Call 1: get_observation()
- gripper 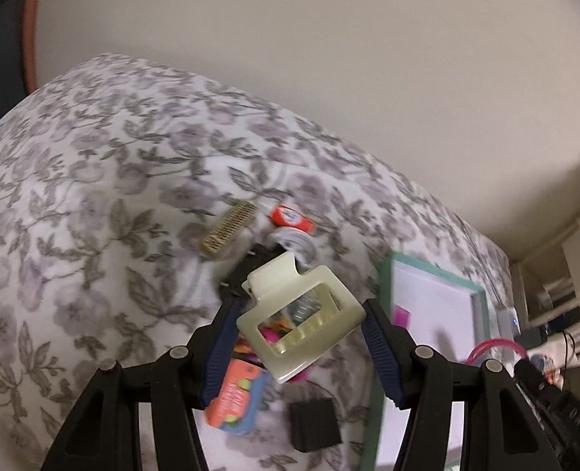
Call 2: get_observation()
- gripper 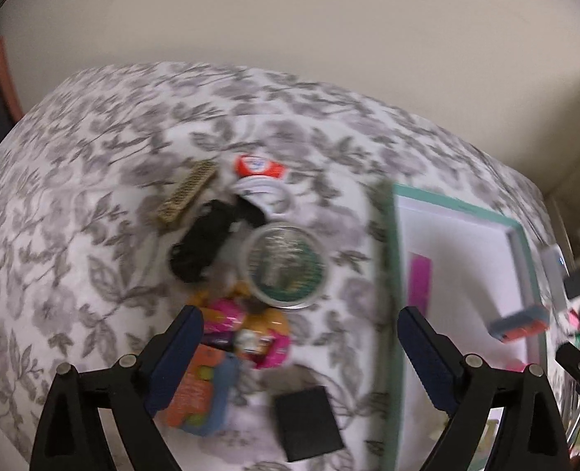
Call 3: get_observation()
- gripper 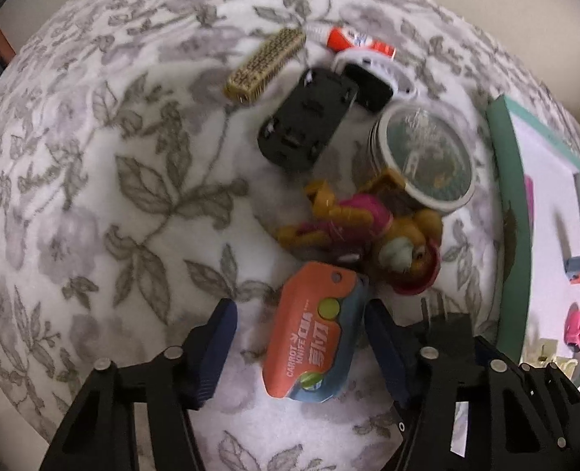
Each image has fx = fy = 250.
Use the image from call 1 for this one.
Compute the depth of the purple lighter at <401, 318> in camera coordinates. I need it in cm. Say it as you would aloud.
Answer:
twenty-nine centimetres
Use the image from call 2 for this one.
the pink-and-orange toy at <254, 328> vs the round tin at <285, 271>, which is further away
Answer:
the round tin
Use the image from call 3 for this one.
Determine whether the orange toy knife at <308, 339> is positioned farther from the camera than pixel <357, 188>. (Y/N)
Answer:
N
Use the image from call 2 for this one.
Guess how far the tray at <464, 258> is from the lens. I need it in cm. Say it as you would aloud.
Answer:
twenty-four centimetres
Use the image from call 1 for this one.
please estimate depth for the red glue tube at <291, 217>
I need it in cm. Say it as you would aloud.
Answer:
thirty centimetres
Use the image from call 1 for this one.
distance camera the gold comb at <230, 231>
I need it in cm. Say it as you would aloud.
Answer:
twenty-seven centimetres
